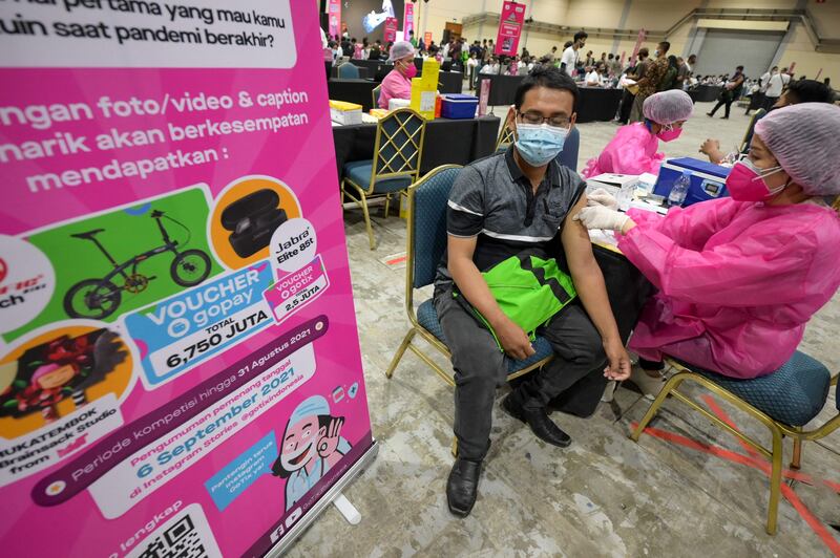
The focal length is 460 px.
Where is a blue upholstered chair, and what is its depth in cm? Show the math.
Position in the image: (425, 272)
Opposite edges: (415, 184), (453, 385)
Span in the image = √((453 - 415)² + (385 - 184)²) = 205 px
Actual span ≈ 60.9 cm
Depth = focal length · actual span / span in the image = 460 · 60.9 / 205 = 136.7 cm
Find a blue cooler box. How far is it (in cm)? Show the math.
Position in the image: (699, 179)
Opposite edges: (659, 176), (725, 181)
Span in the image = √((725 - 659)² + (181 - 176)²) = 66 px
Actual span ≈ 23.0 cm
Depth = focal length · actual span / span in the image = 460 · 23.0 / 66 = 160.3 cm
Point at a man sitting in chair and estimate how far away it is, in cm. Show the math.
Position in the image: (523, 252)
Opposite edges: (466, 513), (542, 66)
Span in the image = √((542 - 466)² + (513 - 66)²) = 453 px
Actual span ≈ 127.0 cm
Depth = focal length · actual span / span in the image = 460 · 127.0 / 453 = 129.0 cm
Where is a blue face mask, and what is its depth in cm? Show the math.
Position in the image: (540, 143)
Opposite edges: (516, 144), (565, 140)
Span in the image = √((565 - 516)² + (144 - 140)²) = 49 px
Actual span ≈ 13.4 cm
Depth = focal length · actual span / span in the image = 460 · 13.4 / 49 = 125.8 cm
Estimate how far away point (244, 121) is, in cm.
76.9
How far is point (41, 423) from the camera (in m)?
0.68
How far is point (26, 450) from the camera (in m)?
0.68
